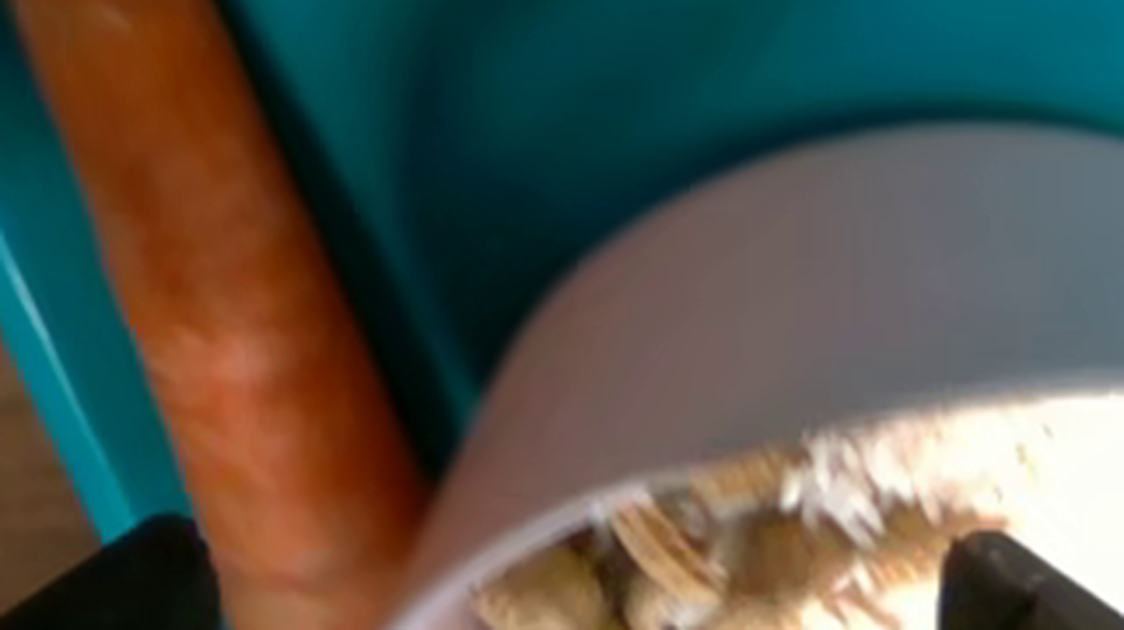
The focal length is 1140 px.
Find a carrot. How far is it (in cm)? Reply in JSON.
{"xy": [302, 470], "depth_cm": 11.8}
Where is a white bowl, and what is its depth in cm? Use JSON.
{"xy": [922, 309], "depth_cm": 8.9}
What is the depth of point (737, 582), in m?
0.124
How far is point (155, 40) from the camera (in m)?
0.097
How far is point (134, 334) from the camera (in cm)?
11.1
